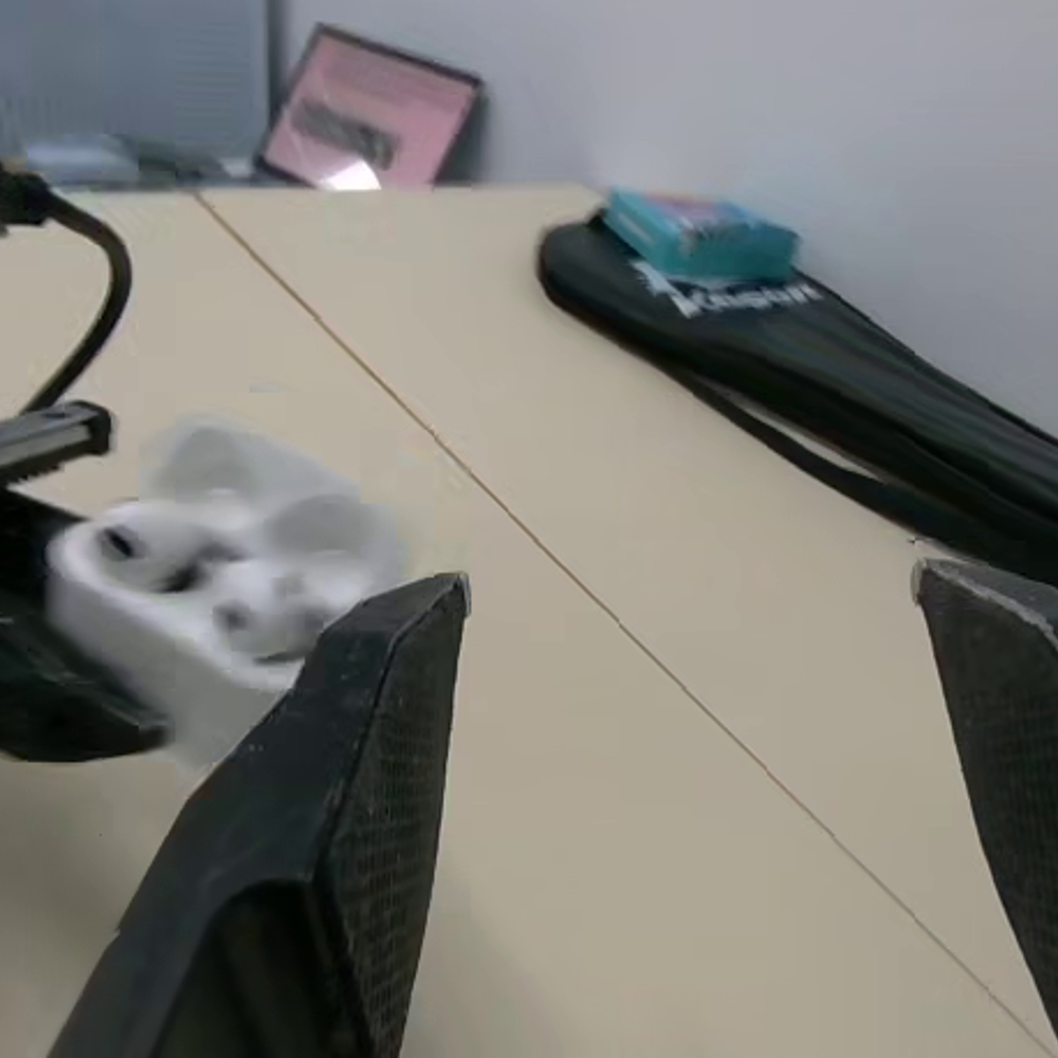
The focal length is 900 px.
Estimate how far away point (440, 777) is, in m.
0.088
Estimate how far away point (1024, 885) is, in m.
0.077
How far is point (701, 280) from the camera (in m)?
0.665
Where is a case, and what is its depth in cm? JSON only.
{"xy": [229, 569], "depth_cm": 15.2}
